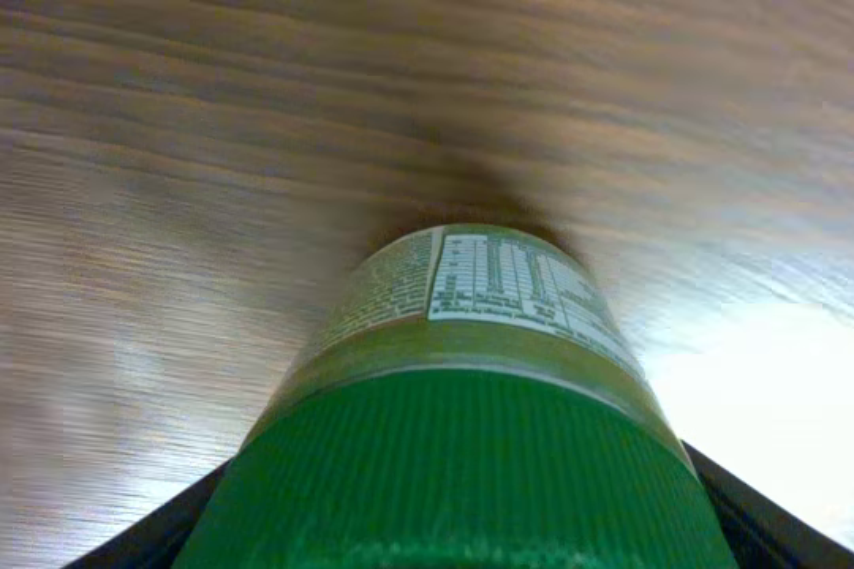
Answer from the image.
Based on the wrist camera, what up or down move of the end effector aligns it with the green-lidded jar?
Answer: Up by 3.5 centimetres
